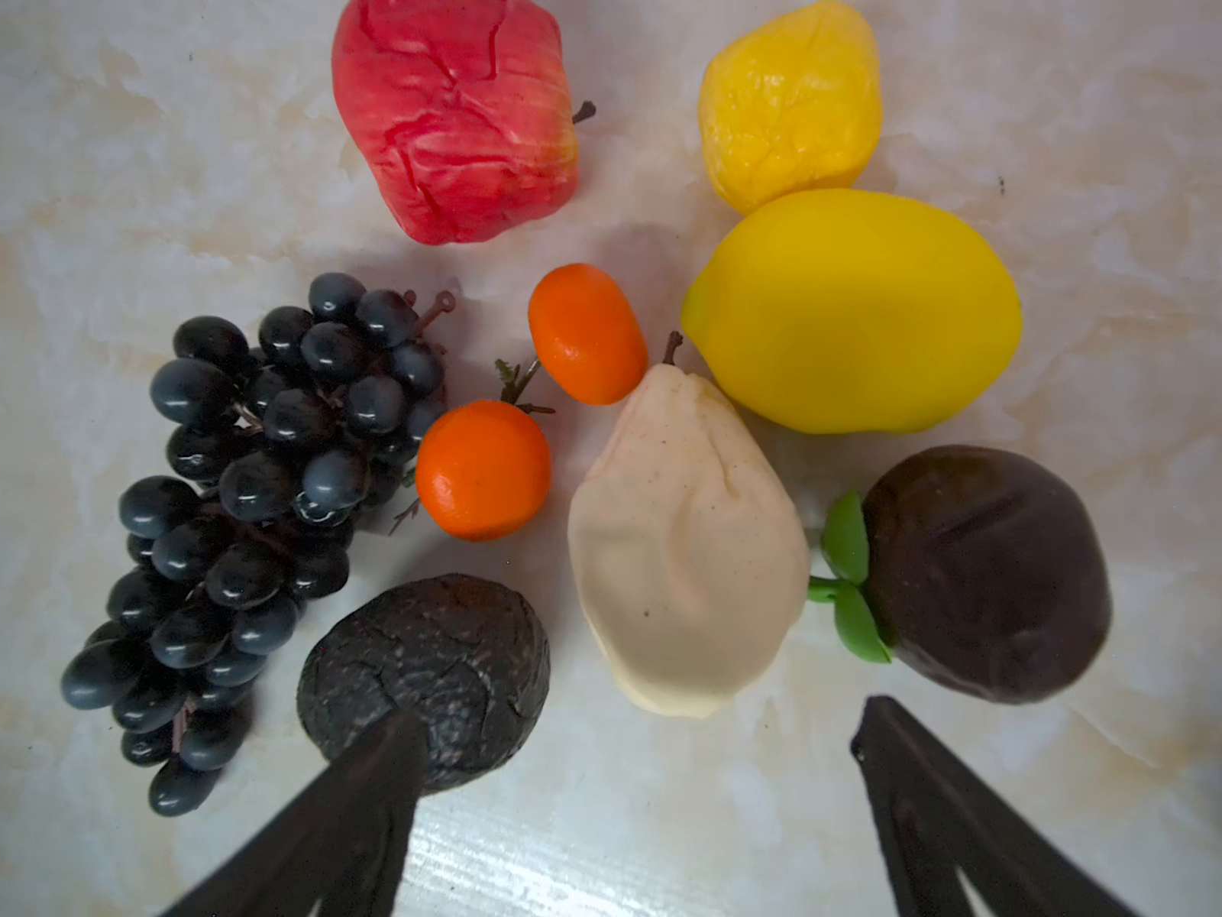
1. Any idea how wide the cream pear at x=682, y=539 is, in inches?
approximately 2.3 inches
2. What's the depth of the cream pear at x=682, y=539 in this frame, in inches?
approximately 4.7 inches
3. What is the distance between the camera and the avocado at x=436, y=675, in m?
approximately 0.130 meters
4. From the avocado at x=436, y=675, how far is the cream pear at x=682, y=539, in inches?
approximately 2.8 inches
